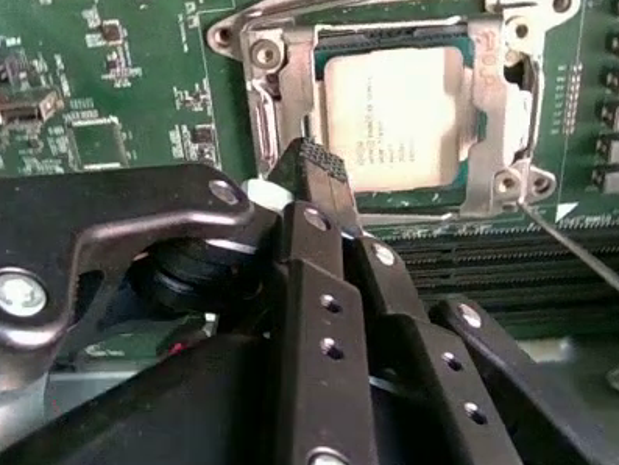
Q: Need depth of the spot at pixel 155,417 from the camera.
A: Close to 0.068 meters.
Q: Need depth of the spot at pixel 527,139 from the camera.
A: Close to 0.185 meters.
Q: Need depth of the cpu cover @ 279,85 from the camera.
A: Close to 0.177 meters.
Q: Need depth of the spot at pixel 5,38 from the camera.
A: Close to 0.174 meters.
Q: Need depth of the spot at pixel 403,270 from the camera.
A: Close to 0.128 meters.
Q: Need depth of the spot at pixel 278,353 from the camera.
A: Close to 0.082 meters.
